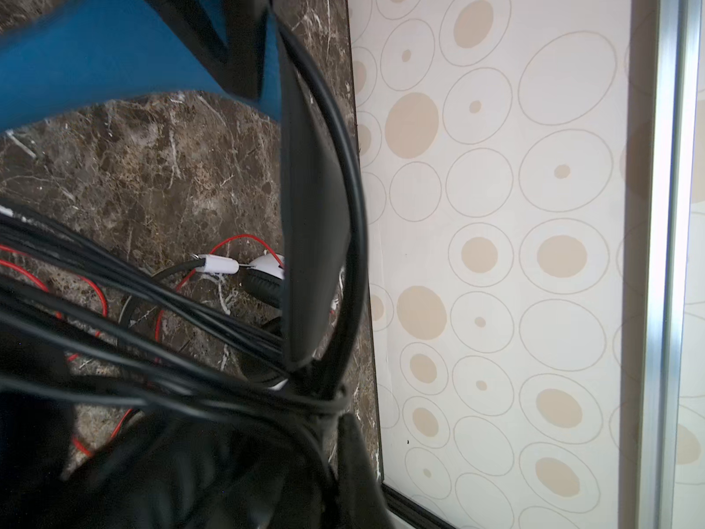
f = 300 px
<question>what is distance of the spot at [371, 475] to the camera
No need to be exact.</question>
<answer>7 centimetres</answer>
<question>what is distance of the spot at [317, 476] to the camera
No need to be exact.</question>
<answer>7 centimetres</answer>
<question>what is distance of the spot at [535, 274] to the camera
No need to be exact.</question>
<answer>48 centimetres</answer>
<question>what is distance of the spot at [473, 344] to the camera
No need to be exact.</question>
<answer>56 centimetres</answer>
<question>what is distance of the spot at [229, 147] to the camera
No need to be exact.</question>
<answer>37 centimetres</answer>
